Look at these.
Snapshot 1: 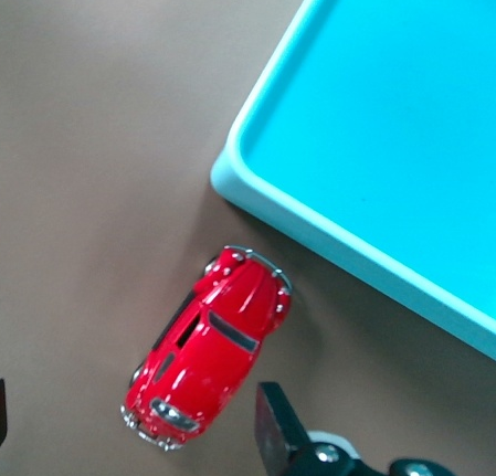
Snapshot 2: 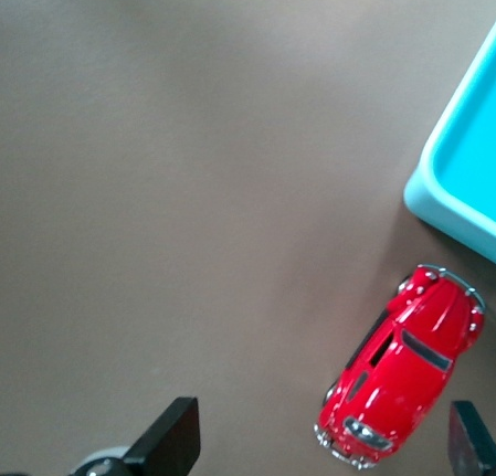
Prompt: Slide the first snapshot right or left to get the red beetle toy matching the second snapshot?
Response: Right.

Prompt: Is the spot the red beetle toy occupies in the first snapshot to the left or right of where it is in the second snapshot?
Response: Left.

